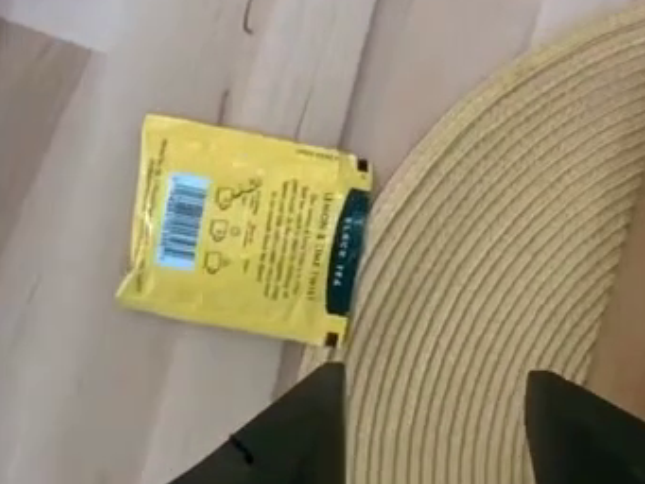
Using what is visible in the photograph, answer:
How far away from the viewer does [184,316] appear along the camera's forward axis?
0.674 ft

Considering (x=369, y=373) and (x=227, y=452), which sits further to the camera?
(x=369, y=373)

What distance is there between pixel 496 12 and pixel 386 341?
12.1 centimetres

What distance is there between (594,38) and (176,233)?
0.526ft

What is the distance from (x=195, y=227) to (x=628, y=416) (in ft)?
0.490

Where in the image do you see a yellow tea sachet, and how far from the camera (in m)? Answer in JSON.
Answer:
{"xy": [248, 231], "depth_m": 0.204}

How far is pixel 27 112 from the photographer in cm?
20.3

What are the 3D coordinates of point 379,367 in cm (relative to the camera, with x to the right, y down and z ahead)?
(2.1, 4.5, 21.7)

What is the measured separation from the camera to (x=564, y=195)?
0.218 metres

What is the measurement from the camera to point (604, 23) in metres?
0.215

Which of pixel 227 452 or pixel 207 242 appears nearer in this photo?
pixel 227 452

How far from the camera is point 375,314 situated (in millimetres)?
214

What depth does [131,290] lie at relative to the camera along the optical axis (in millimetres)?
204

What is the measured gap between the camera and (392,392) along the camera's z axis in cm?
21.9

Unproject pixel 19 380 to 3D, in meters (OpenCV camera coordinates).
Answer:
(-0.098, 0.046, 0.209)

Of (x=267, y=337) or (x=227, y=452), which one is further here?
(x=267, y=337)

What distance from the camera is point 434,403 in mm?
220

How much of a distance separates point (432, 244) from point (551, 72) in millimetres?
75
